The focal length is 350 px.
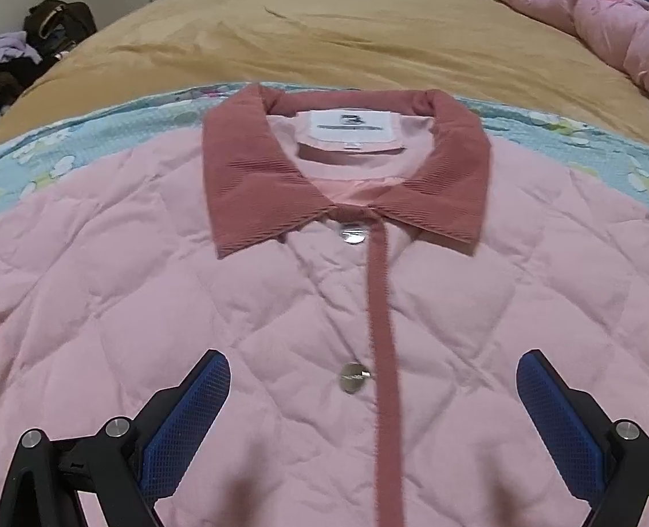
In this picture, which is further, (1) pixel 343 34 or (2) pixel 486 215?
(1) pixel 343 34

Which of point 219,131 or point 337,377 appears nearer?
point 337,377

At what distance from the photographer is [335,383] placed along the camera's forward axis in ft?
0.534

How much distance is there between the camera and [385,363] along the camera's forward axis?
0.546 feet

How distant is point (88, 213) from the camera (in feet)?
0.728

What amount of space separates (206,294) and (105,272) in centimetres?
7.8

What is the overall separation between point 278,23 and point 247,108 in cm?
45.1

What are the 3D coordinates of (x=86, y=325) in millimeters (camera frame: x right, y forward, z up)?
(-150, 180, -38)

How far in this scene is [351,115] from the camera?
0.284 meters

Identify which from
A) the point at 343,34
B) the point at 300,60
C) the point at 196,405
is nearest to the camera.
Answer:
the point at 196,405

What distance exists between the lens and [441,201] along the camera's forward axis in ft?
0.723

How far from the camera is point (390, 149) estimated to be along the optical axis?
0.847 ft

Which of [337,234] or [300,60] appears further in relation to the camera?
[300,60]

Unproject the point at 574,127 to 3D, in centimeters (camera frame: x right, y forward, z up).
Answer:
(29.9, 32.6, 16.9)

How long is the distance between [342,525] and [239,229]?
17.2cm

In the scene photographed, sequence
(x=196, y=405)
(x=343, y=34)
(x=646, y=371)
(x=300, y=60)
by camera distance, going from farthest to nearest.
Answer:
(x=343, y=34) → (x=300, y=60) → (x=646, y=371) → (x=196, y=405)

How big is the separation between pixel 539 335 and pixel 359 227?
12.6cm

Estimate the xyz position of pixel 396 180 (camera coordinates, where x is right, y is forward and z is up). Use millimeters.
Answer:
(50, 241, 59)

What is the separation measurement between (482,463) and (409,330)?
0.078 metres

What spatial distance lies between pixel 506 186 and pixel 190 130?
0.257m

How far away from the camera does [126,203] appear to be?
8.93 inches

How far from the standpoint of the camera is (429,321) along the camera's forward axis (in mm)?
178

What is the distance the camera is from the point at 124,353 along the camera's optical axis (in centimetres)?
17.2
